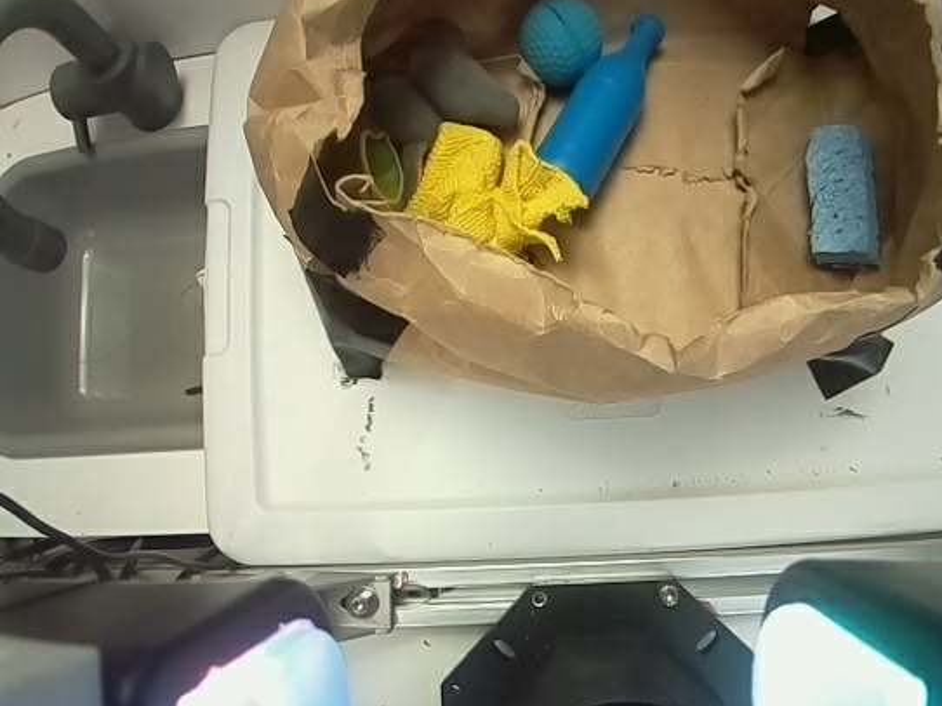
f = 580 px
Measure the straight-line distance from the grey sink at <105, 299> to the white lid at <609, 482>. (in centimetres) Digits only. 36.2
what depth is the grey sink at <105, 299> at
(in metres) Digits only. 0.376
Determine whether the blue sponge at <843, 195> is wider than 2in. no
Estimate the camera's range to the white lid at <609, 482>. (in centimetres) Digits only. 27.7
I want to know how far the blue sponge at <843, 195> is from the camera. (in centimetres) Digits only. 25.7
